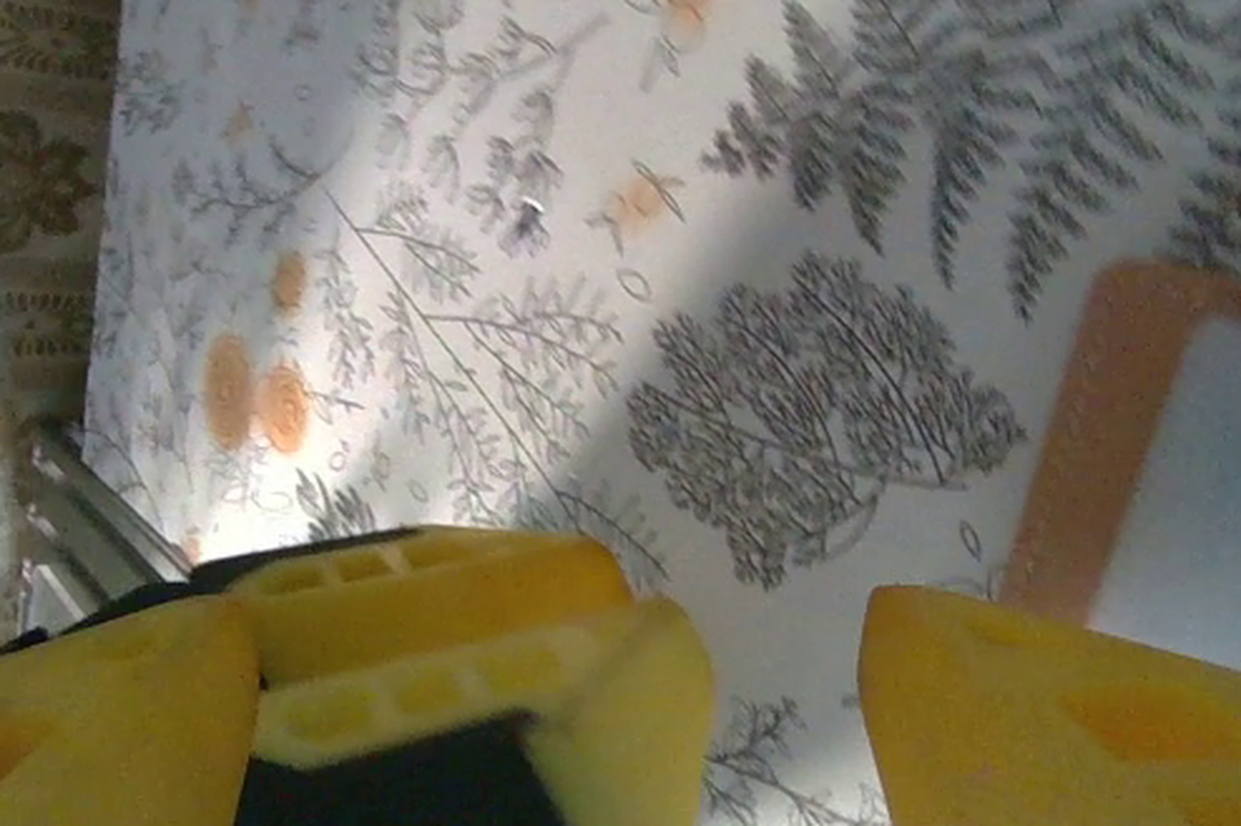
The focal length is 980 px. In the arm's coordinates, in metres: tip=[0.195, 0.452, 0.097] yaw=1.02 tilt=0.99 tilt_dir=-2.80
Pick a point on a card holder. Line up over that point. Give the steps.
Card holder: at (1116, 425)
Spot straight below the gripper: (971, 544)
Gap right in the image ≈ 0.022 m
Gap up in the image ≈ 0.018 m
Image right, in the arm's axes = (cos(yaw), sin(yaw)) = (cos(1.02), sin(1.02)) = (0.523, 0.852)
Image up, in the arm's axes = (-sin(yaw), cos(yaw)) = (-0.852, 0.523)
Move = gap right · image right + gap up · image up = 0.022 · (0.523, 0.852) + 0.018 · (-0.852, 0.523) = (-0.004, 0.028) m
Goal = tip + move = (0.195, 0.452) + (-0.004, 0.028) = (0.191, 0.480) m
Length of the move = √((-0.004)² + 0.028²) = 0.028 m
Lined up to begin with (within 0.02 m)? 0.028 ≥ 0.02, so no
